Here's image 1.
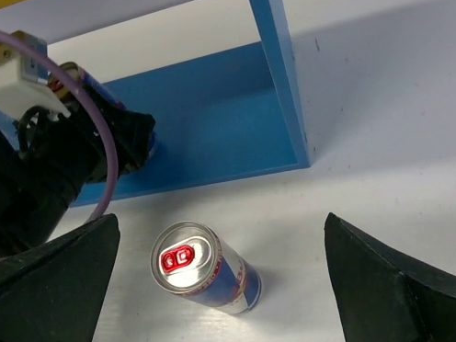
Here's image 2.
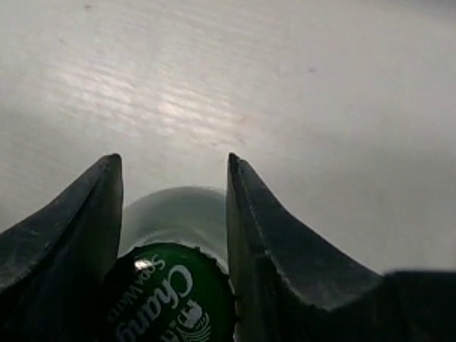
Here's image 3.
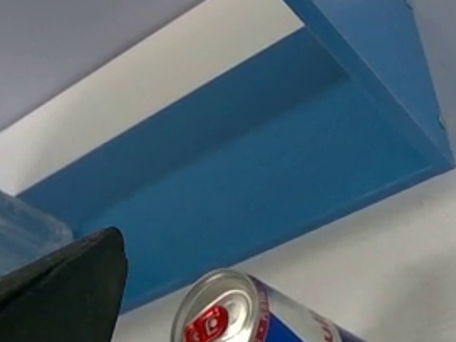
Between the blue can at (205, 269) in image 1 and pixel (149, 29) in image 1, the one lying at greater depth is pixel (149, 29) in image 1.
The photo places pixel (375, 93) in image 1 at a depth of 414 mm.
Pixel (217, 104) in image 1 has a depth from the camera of 467 mm.
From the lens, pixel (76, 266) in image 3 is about 131 mm away.
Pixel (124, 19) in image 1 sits 631 mm from the camera.
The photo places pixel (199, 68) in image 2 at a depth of 295 mm.
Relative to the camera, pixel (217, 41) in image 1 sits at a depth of 530 mm.
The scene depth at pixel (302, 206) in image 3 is 473 mm.
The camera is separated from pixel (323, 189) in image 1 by 381 mm.
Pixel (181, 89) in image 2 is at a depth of 295 mm.
